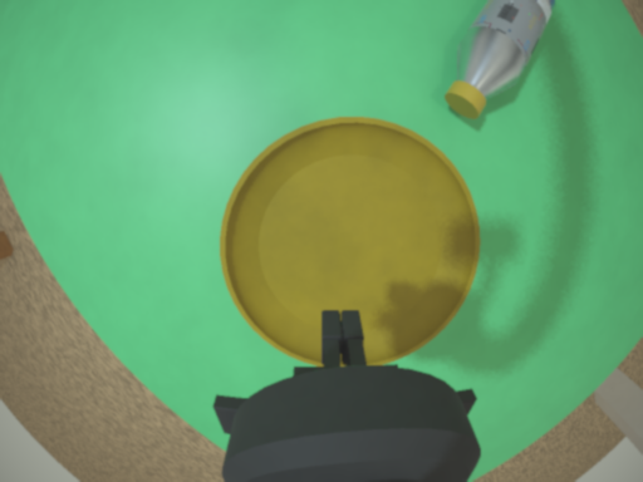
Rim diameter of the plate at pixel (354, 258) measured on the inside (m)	0.200
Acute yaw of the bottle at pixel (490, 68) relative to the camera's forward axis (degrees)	29
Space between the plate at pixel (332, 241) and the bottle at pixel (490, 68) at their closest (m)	0.038
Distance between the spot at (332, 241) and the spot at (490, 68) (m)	0.184
